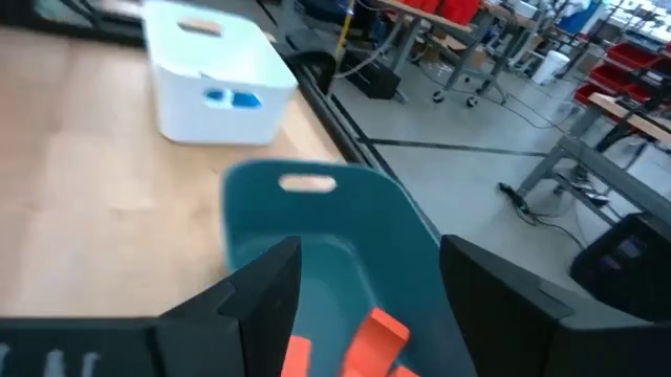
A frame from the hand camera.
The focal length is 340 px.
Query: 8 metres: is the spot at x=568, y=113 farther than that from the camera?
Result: No
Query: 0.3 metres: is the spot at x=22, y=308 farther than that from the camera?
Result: No
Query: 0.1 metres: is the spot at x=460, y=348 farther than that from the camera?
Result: Yes
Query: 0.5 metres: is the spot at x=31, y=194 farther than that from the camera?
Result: No
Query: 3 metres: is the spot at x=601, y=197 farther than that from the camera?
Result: No
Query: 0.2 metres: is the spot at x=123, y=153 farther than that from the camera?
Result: Yes
